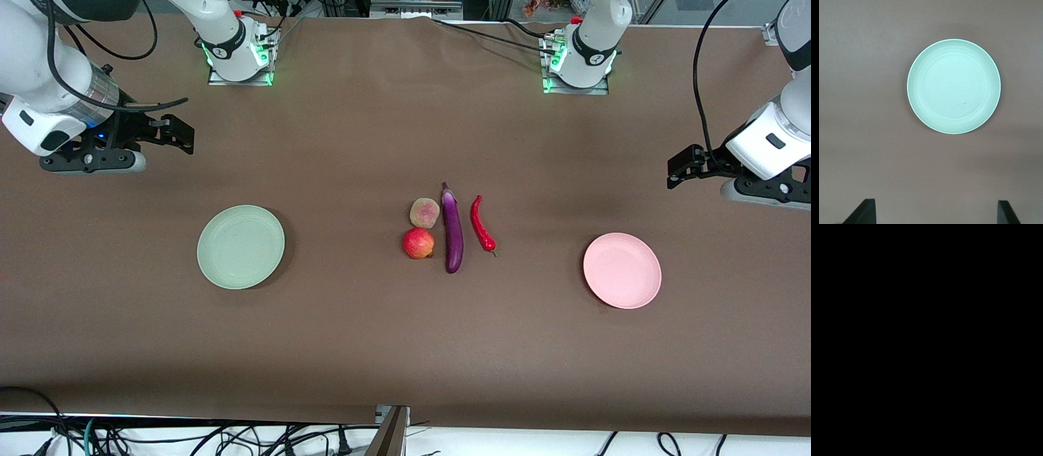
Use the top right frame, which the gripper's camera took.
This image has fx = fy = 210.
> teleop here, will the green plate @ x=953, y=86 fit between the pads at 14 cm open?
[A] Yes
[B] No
[B] No
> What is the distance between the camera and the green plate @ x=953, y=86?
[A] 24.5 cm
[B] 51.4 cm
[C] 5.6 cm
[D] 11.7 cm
[B] 51.4 cm
